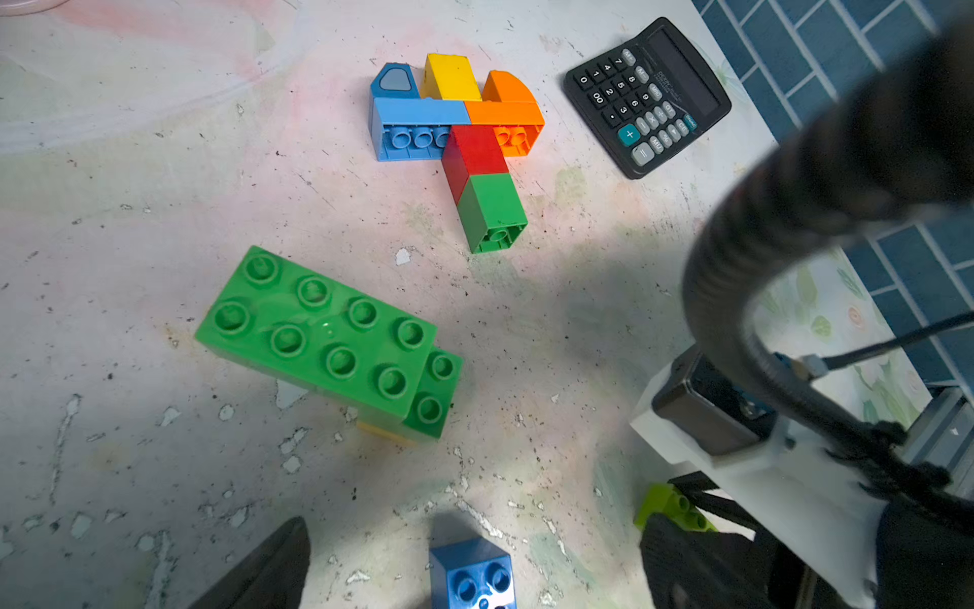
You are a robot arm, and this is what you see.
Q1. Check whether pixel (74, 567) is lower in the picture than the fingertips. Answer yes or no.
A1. Yes.

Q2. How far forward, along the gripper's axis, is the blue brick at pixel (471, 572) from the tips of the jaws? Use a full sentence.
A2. Measured along the approach axis, the fingertips are short of the blue brick at pixel (471, 572) by 0.027 m.

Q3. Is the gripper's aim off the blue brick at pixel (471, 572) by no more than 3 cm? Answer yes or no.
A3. No.

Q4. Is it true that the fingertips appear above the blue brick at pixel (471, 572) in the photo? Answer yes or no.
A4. Yes.

